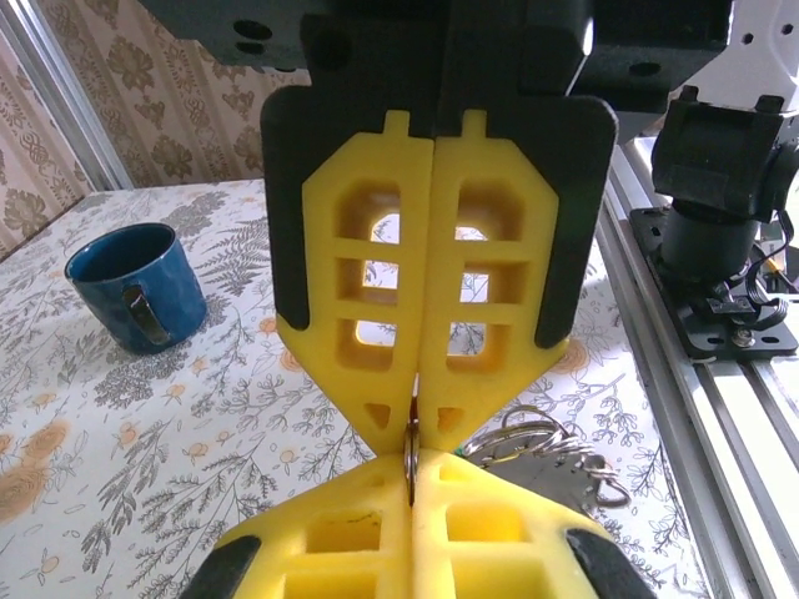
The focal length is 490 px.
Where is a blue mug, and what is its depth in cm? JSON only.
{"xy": [131, 275], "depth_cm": 36.8}
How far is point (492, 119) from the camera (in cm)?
7.1
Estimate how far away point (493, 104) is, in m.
0.070
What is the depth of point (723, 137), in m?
0.308
